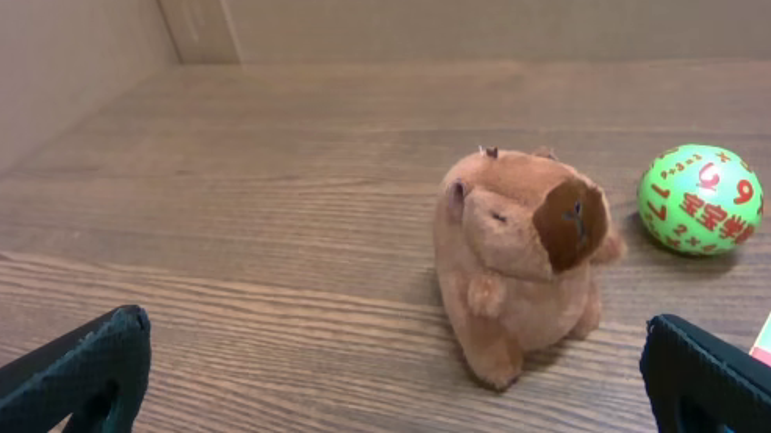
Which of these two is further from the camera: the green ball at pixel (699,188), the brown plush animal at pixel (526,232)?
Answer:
the green ball
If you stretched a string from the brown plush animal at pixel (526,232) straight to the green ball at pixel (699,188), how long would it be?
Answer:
~132 mm
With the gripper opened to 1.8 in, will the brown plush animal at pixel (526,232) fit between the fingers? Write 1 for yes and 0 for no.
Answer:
0
